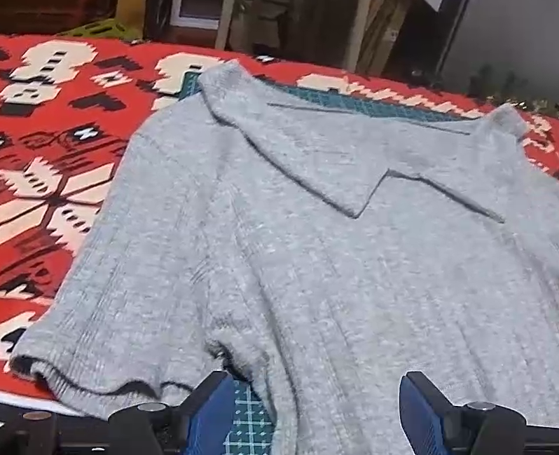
viewer distance to the grey shirt seen at x=363, y=280:
28.2 centimeters
nearest to cam (the red patterned blanket seen at x=40, y=188|the point at x=365, y=70):
the red patterned blanket seen at x=40, y=188
lens-to-point at x=5, y=355 distance:
20.6 centimeters
farthest of the point at x=456, y=38 and the point at x=130, y=389:
the point at x=456, y=38
the point at x=183, y=329 depth estimate:
20.6 centimeters
d(the red patterned blanket seen at x=40, y=188, the grey shirt seen at x=363, y=280):
19.9 centimeters
the point at x=152, y=169 distance from lens:
31.1 centimeters
